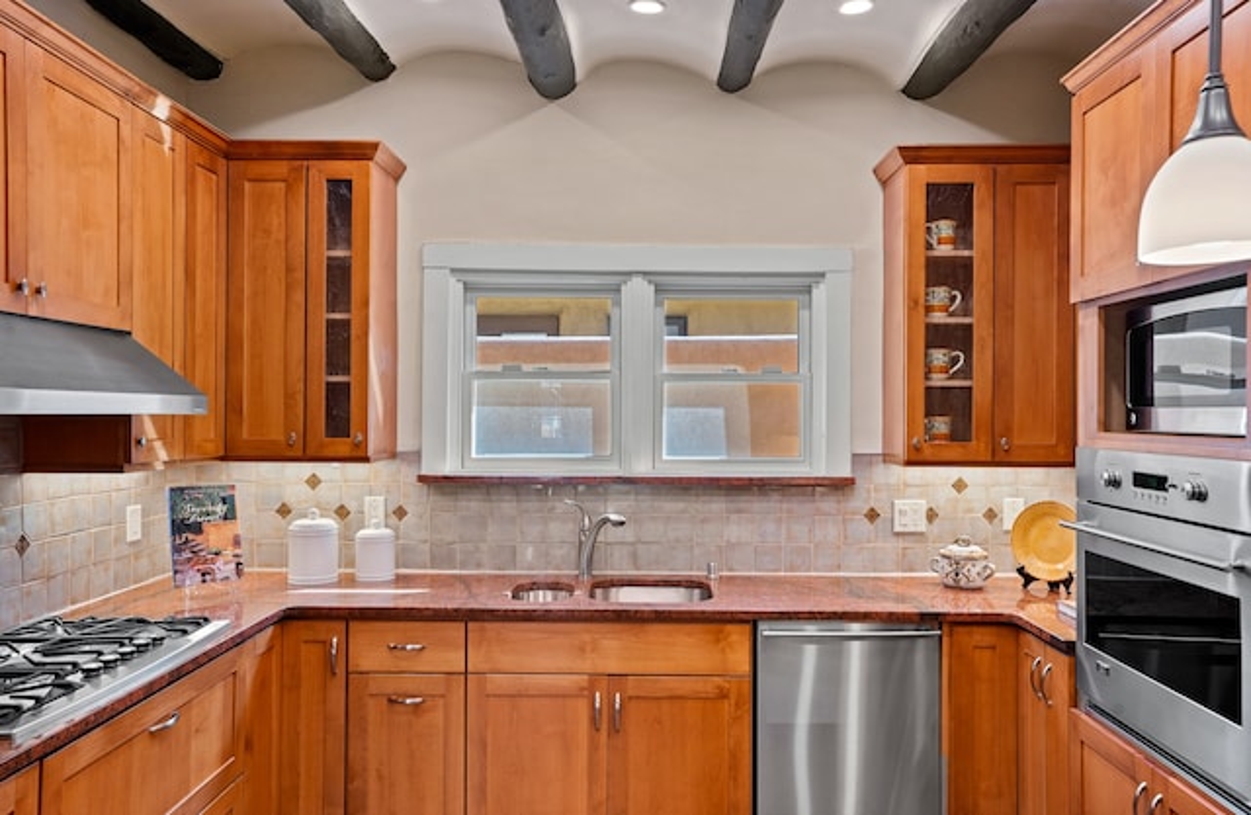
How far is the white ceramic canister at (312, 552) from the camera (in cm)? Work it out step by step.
Opposite edges: (312, 508), (313, 586)
Physical size ≈ 27.2 cm
Size in the image = √((313 − 312)² + (586 − 508)²) = 78 px
Focal length ≈ 910 px
Distance from the camera = focal length × physical size ÷ size in the image = 910 × 27.2 ÷ 78 = 317.3 cm
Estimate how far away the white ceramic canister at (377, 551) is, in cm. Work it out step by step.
Opposite edges: (375, 520), (375, 582)
Physical size ≈ 22.1 cm
Size in the image = 582 − 520 = 62 px
Distance from the camera = focal length × physical size ÷ size in the image = 910 × 22.1 ÷ 62 = 324.4 cm
